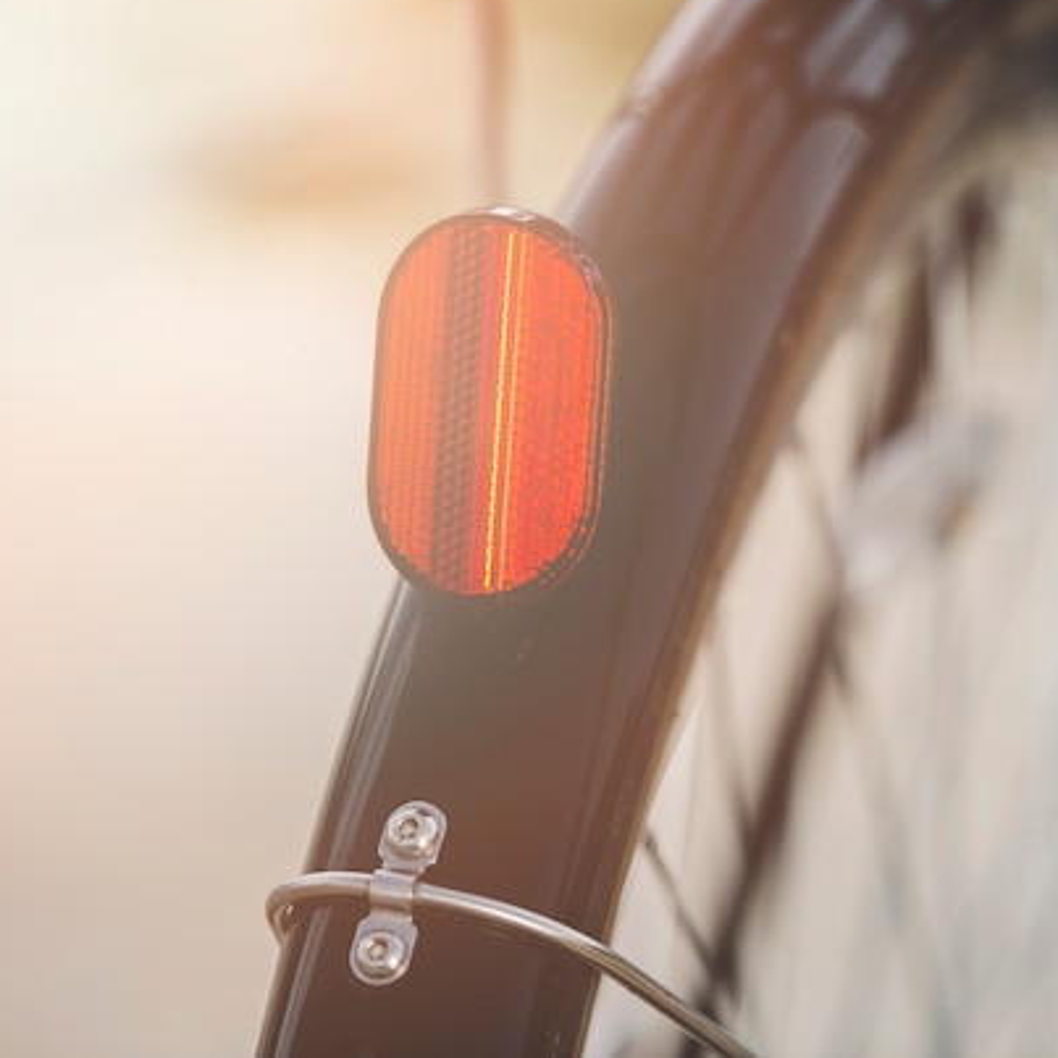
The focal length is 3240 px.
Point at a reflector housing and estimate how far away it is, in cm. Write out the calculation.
Location: (489, 405)
Opposite edges: (476, 594), (502, 211)
Size in the image = sqrt((502 - 476)**2 + (594 - 211)**2) = 384 px
True size ~ 7.3 cm
Depth = focal length * true size / size in the image = 3240 * 7.3 / 384 = 61.6 cm
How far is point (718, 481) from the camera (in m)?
0.67
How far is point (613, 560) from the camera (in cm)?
65.9
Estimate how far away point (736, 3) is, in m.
0.73
